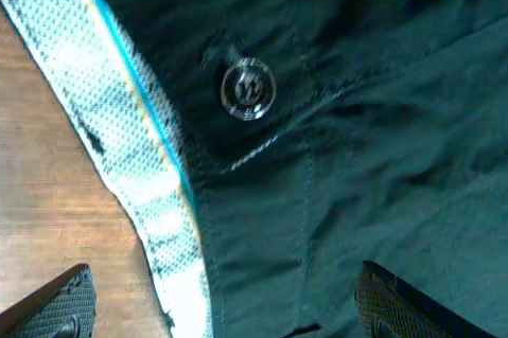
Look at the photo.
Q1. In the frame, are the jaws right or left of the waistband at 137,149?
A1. right

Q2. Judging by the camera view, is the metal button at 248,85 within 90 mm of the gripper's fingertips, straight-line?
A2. yes

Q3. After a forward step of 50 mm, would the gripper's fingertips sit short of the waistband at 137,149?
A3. no

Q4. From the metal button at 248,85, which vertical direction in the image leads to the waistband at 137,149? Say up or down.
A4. down

